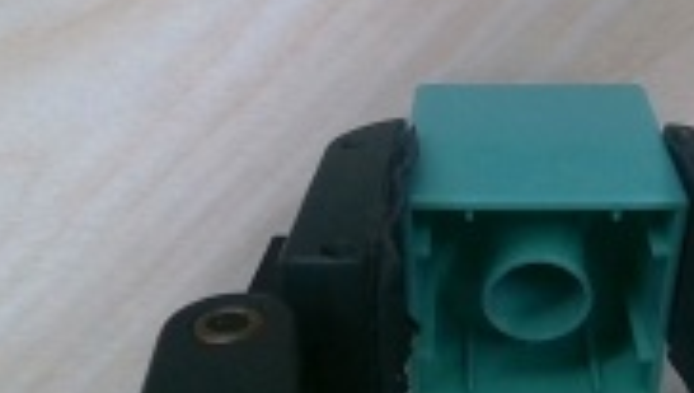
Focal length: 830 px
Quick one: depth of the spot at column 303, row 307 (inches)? 3.0 in.
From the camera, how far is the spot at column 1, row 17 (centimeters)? 14.4 cm.
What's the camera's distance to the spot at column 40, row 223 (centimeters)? 13.4 cm.
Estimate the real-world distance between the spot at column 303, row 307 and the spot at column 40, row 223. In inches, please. 2.8 in.
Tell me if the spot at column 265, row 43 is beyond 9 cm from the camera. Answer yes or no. Yes.
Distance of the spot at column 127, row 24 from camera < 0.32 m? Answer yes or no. Yes.
